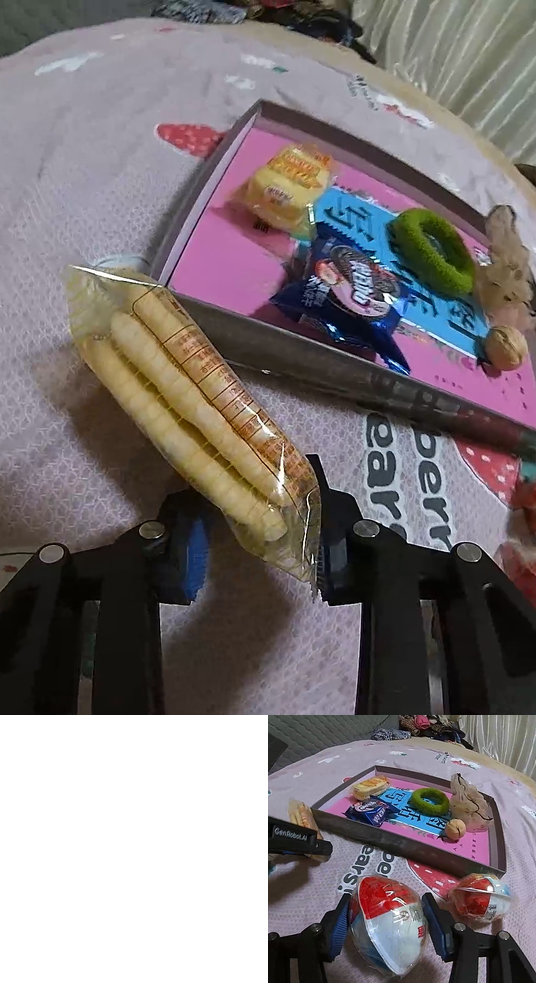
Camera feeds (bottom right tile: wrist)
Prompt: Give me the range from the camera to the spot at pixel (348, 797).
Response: 29.3 cm

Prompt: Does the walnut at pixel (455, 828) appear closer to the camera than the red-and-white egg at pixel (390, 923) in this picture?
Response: no

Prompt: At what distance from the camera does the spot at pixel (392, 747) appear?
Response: 63.2 cm

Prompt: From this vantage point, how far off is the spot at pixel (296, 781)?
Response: 34.3 cm

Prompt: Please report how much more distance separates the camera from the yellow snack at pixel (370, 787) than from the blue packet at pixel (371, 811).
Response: 5.8 cm

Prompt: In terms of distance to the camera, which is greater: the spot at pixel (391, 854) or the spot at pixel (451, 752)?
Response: the spot at pixel (451, 752)

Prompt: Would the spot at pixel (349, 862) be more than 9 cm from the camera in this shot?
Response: yes

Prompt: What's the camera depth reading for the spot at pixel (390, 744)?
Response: 69.7 cm

